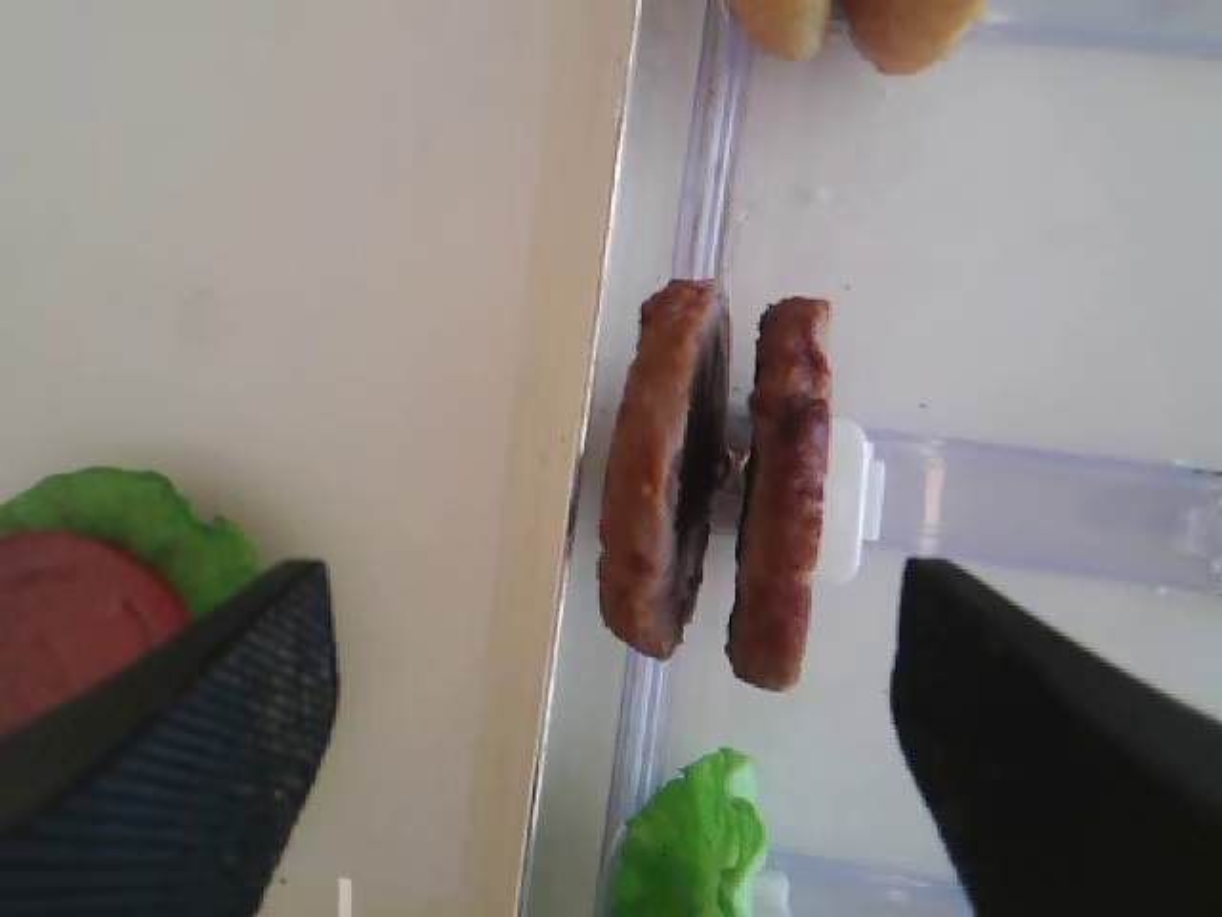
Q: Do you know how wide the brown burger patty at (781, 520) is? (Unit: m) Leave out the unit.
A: 0.015
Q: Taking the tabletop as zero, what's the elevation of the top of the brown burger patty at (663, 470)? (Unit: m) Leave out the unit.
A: 0.095
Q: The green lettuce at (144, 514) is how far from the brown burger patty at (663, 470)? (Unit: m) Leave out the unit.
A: 0.173
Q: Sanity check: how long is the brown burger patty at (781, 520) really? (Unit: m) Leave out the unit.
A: 0.085
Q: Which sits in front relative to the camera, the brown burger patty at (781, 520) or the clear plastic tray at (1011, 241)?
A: brown burger patty
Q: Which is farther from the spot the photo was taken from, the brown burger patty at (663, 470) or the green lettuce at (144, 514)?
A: green lettuce
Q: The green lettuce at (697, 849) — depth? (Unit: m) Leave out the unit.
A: 0.258
